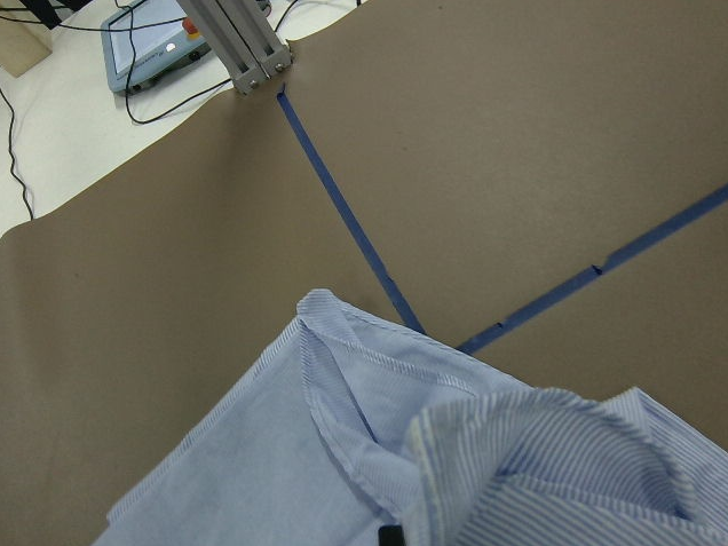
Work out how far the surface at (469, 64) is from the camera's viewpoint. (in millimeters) about 484 millimeters
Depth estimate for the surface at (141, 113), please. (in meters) about 0.837 meters
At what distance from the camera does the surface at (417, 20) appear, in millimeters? about 538 millimeters
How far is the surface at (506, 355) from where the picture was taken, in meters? about 0.347 meters
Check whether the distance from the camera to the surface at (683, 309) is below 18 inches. yes
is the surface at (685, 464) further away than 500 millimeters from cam no
